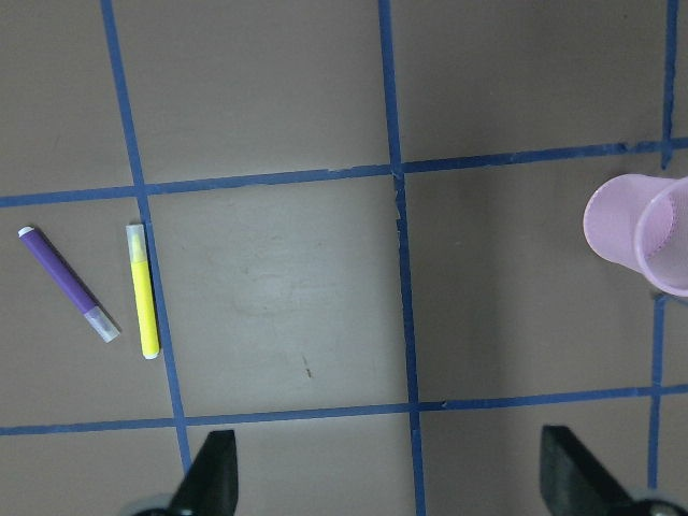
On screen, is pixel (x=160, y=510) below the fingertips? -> yes
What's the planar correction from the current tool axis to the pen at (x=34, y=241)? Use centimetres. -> 31.0 cm left, 4.0 cm up
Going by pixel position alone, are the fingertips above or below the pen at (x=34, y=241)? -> below
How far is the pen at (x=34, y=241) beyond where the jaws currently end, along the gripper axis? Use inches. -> 12.4 in
